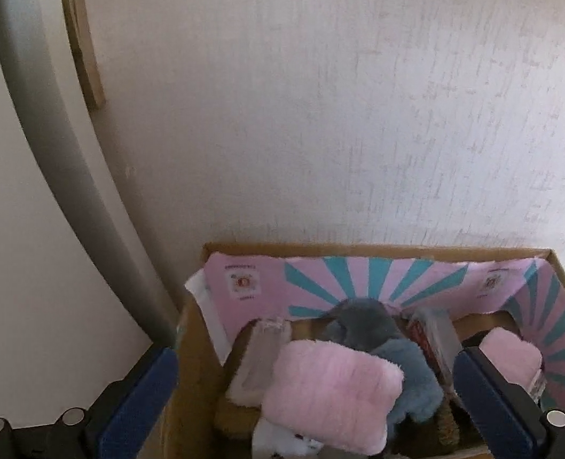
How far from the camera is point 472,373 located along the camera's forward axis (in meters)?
0.081

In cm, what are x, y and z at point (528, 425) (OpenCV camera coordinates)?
(5.7, 4.4, 5.0)

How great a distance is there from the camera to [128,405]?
72 mm

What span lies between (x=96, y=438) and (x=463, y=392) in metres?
0.108

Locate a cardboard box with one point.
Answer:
(188, 398)

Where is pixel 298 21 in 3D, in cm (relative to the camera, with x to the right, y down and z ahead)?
(0.8, -16.3, 21.9)

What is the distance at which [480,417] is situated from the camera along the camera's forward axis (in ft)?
0.228

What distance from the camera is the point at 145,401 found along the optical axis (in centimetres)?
8.0

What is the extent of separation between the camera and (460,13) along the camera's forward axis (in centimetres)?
19.3

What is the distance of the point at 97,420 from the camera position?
62mm

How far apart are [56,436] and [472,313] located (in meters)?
0.462

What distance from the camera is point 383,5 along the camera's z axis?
202 millimetres

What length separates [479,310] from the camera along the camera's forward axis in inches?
14.96

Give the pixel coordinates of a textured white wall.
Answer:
(423,115)
